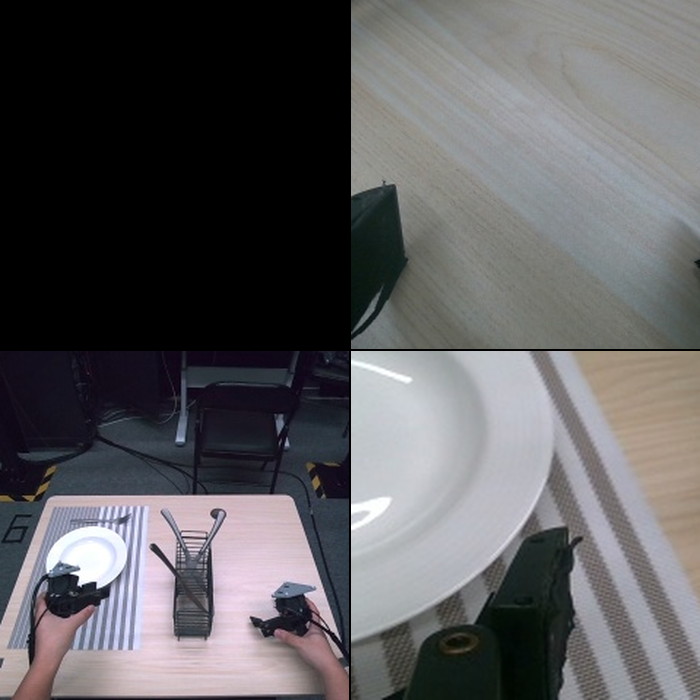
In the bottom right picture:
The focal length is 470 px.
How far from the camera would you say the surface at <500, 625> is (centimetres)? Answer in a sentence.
In camera coordinates, the surface at <500, 625> has a depth of 7.7 centimetres.

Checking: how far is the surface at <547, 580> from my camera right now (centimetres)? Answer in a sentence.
From the lens, the surface at <547, 580> is about 8.5 centimetres away.

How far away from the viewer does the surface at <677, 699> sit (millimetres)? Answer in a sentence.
From where the picture was taken, the surface at <677, 699> is about 190 millimetres away.

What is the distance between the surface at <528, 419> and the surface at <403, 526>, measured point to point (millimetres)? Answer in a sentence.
Measured point to point, the surface at <528, 419> and the surface at <403, 526> are 72 millimetres apart.

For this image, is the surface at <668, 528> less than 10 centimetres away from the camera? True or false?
False

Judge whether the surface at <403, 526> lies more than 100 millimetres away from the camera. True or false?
True

